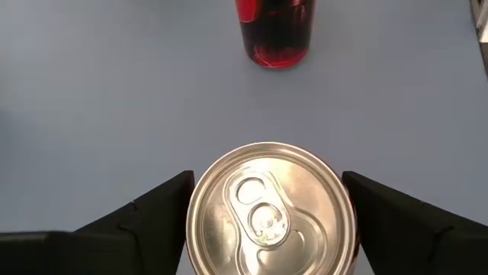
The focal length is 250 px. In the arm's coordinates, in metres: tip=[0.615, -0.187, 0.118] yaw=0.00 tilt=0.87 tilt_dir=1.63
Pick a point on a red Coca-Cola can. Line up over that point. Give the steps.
Red Coca-Cola can: at (271, 210)
Going straight down, the gripper lands at: (269, 182)
Gap right in the picture ≈ -0.001 m
Gap up in the picture ≈ -0.017 m
Picture right, in the arm's axes = (cos(yaw), sin(yaw)) = (cos(0.00), sin(0.00)) = (1.000, 0.000)
Picture up, in the arm's axes = (-sin(yaw), cos(yaw)) = (0.000, 1.000)
Move = gap right * picture right + gap up * picture up = -0.001 * (1.000, 0.000) + (-0.017) * (0.000, 1.000) = (-0.001, -0.017) m
Goal = tip + move = (0.615, -0.187) + (-0.001, -0.017) = (0.614, -0.204) m
Length of the move = sqrt((-0.001)^2 + (-0.017)^2) = 0.017 m
Lined up already (within 0.02 m)? 0.017 < 0.02, so yes
